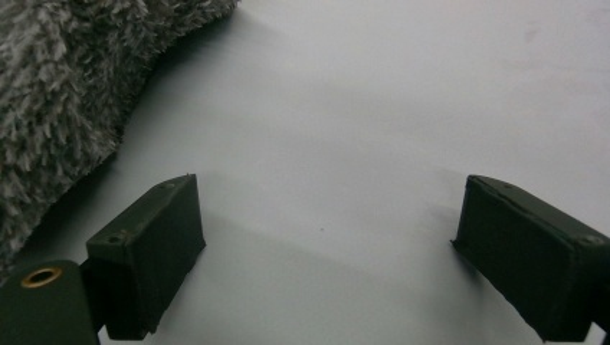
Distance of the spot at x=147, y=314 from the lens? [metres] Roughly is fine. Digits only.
0.06
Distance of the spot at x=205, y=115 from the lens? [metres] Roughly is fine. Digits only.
0.12
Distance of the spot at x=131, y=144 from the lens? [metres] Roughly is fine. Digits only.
0.12
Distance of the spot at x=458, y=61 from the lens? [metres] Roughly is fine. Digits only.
0.14
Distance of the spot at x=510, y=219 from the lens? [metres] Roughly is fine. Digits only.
0.07
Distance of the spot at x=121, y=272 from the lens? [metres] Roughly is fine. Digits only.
0.06
